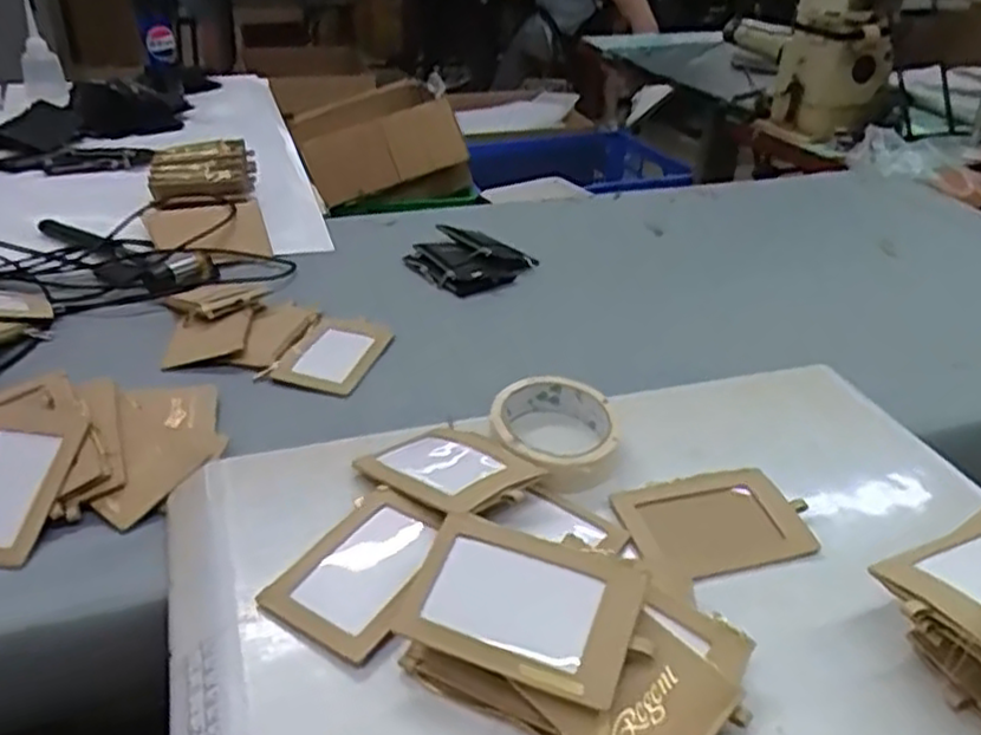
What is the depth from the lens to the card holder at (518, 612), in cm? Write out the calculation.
Edge pixels: (421, 568), (630, 643)
Physical size parallel to the image plane ≈ 11.1 cm
Apparent size = √((630 - 421)² + (643 - 568)²) = 222 px
Focal length ≈ 810 px
Distance from the camera = focal length · physical size / apparent size = 810 · 11.1 / 222 = 40.5 cm
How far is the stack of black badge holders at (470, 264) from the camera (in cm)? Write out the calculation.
Edge pixels: (403, 259), (538, 263)
Physical size parallel to the image plane ≈ 15.9 cm
Apparent size = √((538 - 403)² + (263 - 259)²) = 135 px
Distance from the camera = focal length · physical size / apparent size = 810 · 15.9 / 135 = 95.4 cm
